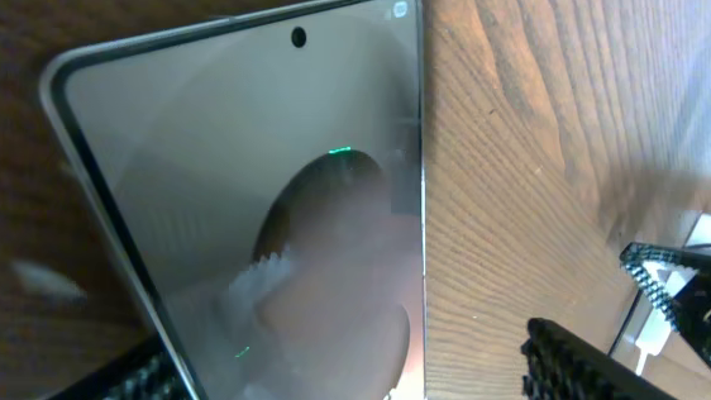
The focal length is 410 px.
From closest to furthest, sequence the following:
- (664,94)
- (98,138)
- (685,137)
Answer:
(98,138) < (664,94) < (685,137)

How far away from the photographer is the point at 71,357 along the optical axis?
0.273 feet

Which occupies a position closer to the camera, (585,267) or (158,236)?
(158,236)

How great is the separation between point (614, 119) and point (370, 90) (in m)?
0.195

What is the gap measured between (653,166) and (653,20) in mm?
140

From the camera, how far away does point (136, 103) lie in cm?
6.5

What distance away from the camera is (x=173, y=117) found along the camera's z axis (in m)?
0.069

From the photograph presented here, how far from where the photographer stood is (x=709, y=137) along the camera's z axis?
1.375ft

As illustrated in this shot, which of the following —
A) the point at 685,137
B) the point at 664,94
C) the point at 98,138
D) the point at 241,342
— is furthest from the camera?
the point at 685,137

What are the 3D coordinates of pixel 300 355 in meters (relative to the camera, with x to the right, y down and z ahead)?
(-0.014, 0.040, 0.108)

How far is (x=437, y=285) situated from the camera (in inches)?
6.35

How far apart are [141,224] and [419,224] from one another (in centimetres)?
7.7

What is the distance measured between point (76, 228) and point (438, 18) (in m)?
0.099

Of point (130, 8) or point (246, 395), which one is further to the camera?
point (246, 395)

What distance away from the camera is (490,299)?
7.79 inches

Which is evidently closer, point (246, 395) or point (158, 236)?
point (158, 236)

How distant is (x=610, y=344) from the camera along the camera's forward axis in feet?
1.466

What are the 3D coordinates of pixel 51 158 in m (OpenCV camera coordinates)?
(-0.050, -0.007, 0.070)

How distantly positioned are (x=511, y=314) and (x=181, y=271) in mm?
193

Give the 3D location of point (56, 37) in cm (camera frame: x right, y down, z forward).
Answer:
(-4.6, -2.5, 6.5)

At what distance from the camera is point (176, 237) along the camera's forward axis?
2.97 inches

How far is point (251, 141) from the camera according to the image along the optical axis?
7.9 centimetres

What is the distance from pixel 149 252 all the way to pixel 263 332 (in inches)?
1.38
